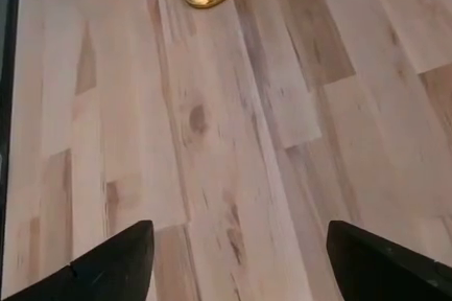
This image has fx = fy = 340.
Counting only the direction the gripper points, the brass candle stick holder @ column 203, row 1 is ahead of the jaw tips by 338 mm.
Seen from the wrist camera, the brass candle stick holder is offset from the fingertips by 26 mm to the left.
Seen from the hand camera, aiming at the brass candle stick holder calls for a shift up.
